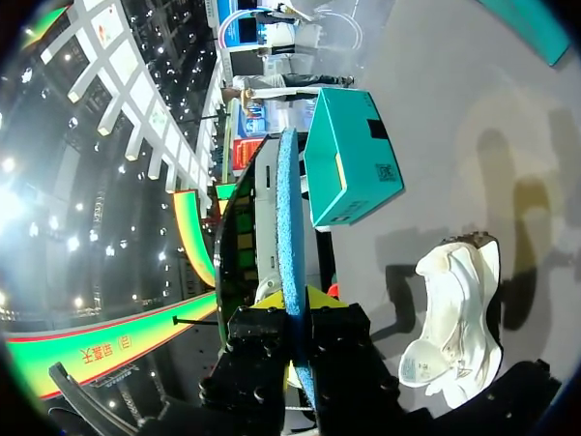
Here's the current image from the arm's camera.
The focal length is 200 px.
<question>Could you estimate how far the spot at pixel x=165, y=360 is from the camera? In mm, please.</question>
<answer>4513 mm</answer>
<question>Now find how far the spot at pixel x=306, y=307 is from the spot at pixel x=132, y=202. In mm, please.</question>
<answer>6680 mm</answer>
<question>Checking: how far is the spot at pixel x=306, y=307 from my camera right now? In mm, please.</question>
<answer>93 mm</answer>
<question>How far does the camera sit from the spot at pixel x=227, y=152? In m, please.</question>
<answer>7.414 m</answer>
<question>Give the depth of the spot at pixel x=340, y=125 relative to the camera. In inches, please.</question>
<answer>16.4 in</answer>
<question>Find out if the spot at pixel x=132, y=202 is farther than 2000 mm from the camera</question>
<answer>Yes</answer>
